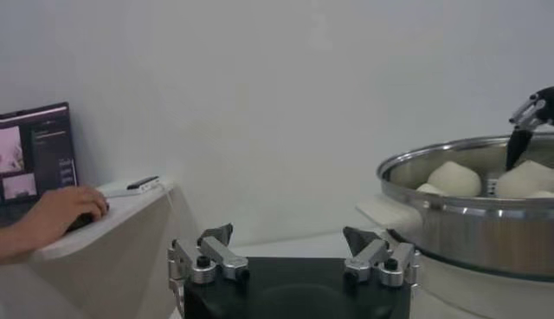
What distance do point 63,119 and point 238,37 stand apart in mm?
487

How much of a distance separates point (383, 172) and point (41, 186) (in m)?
0.809

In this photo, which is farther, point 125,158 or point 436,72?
point 125,158

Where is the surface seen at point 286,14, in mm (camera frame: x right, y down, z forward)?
(19, -329, 639)

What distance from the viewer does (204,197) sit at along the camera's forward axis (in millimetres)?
737

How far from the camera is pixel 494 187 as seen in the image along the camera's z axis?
419 millimetres

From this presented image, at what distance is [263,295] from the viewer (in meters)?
0.136

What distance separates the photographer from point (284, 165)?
0.701 metres

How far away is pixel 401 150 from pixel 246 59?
422 millimetres

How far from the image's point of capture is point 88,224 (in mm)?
481

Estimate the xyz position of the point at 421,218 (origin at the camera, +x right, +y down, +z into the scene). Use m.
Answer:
(0.156, 0.063, 0.308)

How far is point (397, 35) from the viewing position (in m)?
0.625

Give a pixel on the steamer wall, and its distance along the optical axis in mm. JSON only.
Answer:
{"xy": [472, 230], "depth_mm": 274}

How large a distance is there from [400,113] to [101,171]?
2.523ft

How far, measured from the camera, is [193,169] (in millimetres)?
726

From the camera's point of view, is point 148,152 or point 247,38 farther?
point 148,152

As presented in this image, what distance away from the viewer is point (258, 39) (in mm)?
655

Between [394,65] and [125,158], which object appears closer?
[394,65]
